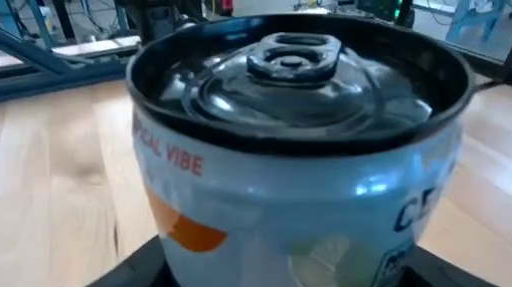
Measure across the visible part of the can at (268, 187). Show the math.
True span ≈ 5.4 cm
Endpoints: (145, 187), (443, 187)
Span in the image = 443 − 145 = 298 px
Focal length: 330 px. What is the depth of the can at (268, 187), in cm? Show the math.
Distance = focal length × true span / span in the image = 330 × 5.4 / 298 = 6.0 cm
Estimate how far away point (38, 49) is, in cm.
38.7
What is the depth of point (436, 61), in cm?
6.7
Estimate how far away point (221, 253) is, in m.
0.06
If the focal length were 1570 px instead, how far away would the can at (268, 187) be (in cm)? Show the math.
Distance = focal length × true span / span in the image = 1570 × 5.4 / 298 = 28.4 cm
